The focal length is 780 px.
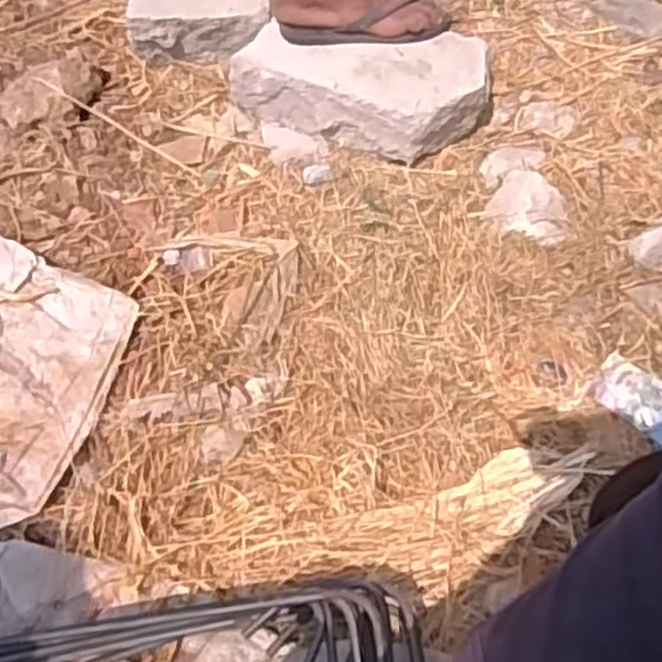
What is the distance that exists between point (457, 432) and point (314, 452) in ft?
0.461

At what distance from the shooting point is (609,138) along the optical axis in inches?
41.53

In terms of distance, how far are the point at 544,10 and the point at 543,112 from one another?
0.252 metres

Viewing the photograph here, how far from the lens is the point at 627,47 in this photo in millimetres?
1152

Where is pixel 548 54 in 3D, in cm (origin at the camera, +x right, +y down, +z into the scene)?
(33.9, -43.1, 116.4)

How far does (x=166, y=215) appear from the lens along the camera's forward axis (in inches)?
38.41

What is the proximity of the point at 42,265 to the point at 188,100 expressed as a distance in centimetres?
32.7

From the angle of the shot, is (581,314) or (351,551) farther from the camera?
(581,314)

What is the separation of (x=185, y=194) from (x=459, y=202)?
1.139 feet

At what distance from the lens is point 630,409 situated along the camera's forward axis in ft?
2.609

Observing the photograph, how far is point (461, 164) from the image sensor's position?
3.418 ft

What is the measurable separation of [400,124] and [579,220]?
25.3 cm

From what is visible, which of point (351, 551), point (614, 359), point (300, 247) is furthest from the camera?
point (300, 247)

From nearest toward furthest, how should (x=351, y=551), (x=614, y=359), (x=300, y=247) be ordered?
(x=351, y=551) < (x=614, y=359) < (x=300, y=247)

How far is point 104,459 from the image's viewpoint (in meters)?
0.830

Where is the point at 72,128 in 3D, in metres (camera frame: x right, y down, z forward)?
(-0.354, -0.279, 1.050)

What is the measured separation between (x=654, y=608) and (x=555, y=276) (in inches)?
25.11

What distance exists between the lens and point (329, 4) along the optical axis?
983 mm

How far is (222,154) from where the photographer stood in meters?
1.020

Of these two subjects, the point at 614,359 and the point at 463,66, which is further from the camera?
the point at 463,66

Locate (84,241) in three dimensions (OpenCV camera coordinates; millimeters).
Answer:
(-305, -113, 972)

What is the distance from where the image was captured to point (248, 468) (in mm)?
785

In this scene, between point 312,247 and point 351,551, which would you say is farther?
point 312,247
